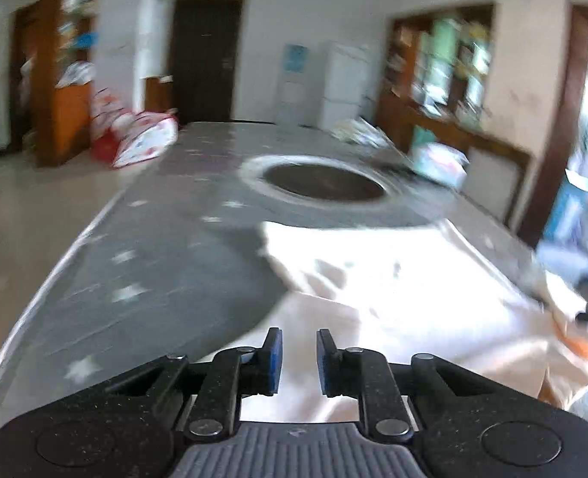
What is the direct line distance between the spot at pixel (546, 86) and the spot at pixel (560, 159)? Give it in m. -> 0.56 m.
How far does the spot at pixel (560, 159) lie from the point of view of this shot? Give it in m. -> 1.57 m.
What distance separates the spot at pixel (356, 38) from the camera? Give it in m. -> 3.77 m.
